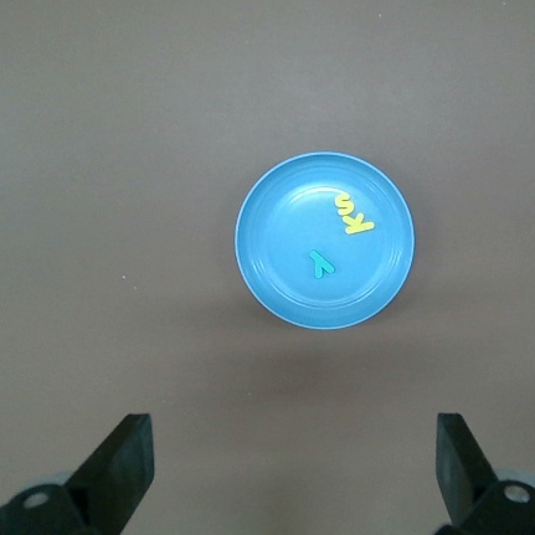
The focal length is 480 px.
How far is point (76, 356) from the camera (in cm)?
56.6
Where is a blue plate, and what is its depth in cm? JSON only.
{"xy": [324, 233], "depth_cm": 54.2}
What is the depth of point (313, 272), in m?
0.546
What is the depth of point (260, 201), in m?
0.531
